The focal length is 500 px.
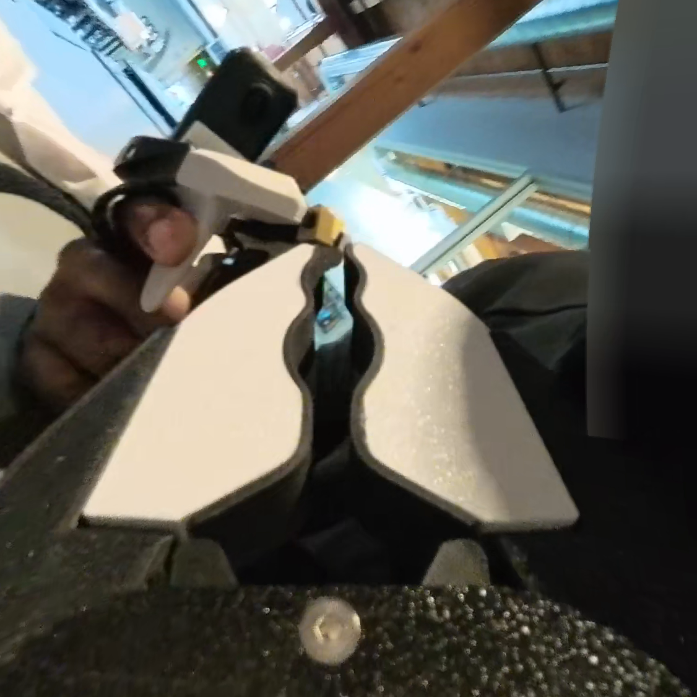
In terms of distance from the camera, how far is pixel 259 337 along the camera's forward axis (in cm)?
9.3

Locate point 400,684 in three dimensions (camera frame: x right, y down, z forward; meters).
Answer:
(0.005, 0.030, 0.050)

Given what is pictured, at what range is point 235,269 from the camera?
0.717 ft

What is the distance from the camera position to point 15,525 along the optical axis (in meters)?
0.064

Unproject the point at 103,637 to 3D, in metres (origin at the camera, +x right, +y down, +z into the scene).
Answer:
(-0.024, 0.027, 0.052)

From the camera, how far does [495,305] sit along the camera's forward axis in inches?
13.63

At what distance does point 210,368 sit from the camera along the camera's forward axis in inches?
3.39

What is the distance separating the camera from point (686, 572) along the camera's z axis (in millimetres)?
62

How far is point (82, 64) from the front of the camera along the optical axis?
56.64 inches

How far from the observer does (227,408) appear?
79mm

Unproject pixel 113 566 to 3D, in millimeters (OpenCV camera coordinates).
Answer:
(-27, 25, 61)

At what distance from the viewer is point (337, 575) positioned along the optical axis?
25.3 centimetres
